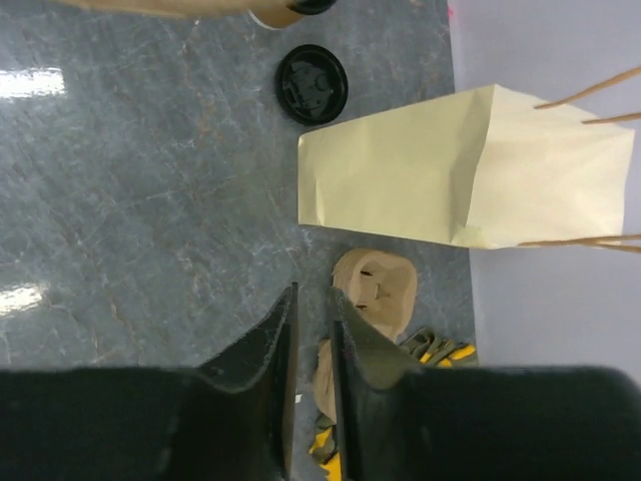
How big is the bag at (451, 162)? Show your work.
Actual size ≈ 33.6 cm
Opposite edges: (299, 142), (624, 185)
Size in pixels = √((624 - 299)² + (185 - 142)²) = 328 px
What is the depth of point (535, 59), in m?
0.516
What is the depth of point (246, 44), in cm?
44.3
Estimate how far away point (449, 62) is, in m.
0.599
